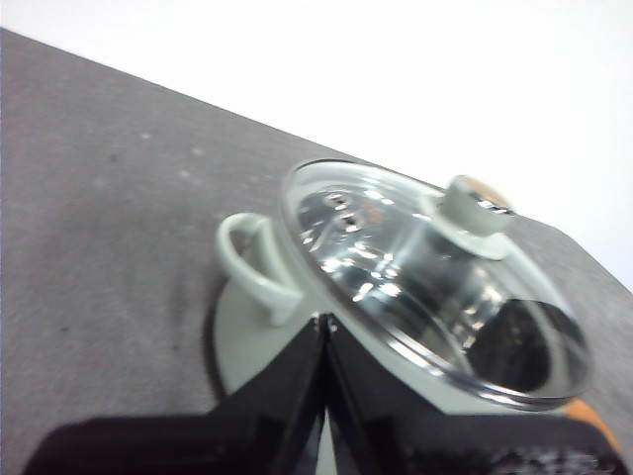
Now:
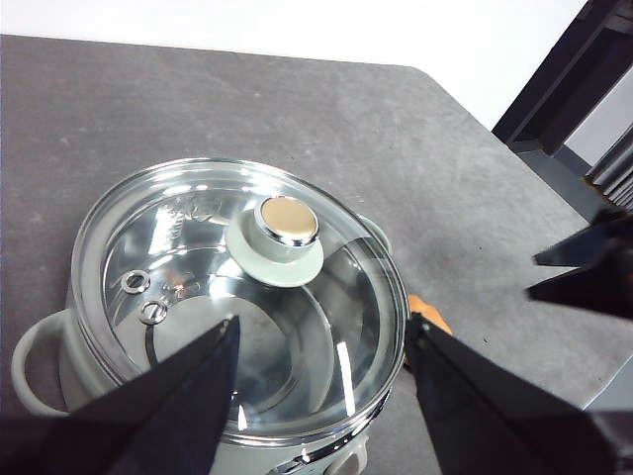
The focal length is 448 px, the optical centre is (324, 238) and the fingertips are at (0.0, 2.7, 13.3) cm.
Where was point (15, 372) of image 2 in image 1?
[222, 236]
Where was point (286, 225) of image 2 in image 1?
[486, 194]
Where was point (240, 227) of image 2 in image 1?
[434, 202]
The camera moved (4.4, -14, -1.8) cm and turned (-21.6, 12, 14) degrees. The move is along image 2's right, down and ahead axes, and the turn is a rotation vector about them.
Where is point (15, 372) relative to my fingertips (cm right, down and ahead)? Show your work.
Same point in image 1: (222, 236)
Lens distortion: small
With the camera's turn undone = (222, 236) rotated by (21.6, -12, -14) degrees = (86, 95)
Disparity in y = 95 - 372 = -277 px
Pixels from centre = 95 - 238 = -143 px
Depth = (focal length * move down - pixels from centre * move ahead) / disparity = (448 * (-14) - (-143) * (-1.8)) / (-277) = (-6272 - 257.4) / (-277) = -6529.4 / (-277) = 23.6 cm
Right of the camera = (x - centre x) * depth / focal length = (15 - 324) * 23.6 / 448 = -16.3 cm
Down from the camera = (y - centre y) * depth / focal length = (372 - 238) * 23.6 / 448 = 7.1 cm
From the fingertips = (right, down, depth) - fingertips = (-16.3, 7.1, 23.6) - (0.0, 2.7, 13.3) = (-16.3, 4.4, 10.3) cm
Between the fingers? no
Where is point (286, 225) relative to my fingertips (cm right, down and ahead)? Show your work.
Same point in image 1: (486, 194)
Lens distortion: small
With the camera's turn undone = (486, 194) rotated by (21.6, -12, -14) degrees = (362, -15)
Disparity in y = -15 - 225 = -240 px
Pixels from centre = -15 - 238 = -253 px
Depth = (focal length * move down - pixels from centre * move ahead) / disparity = (448 * (-14) - (-253) * (-1.8)) / (-240) = (-6272 - 455.4) / (-240) = -6727.4 / (-240) = 28.0 cm
Right of the camera = (x - centre x) * depth / focal length = (286 - 324) * 28.0 / 448 = -2.4 cm
Down from the camera = (y - centre y) * depth / focal length = (225 - 238) * 28.0 / 448 = -0.8 cm
From the fingertips = (right, down, depth) - fingertips = (-2.4, -0.8, 28.0) - (0.0, 2.7, 13.3) = (-2.4, -3.5, 14.7) cm
Between the fingers? no
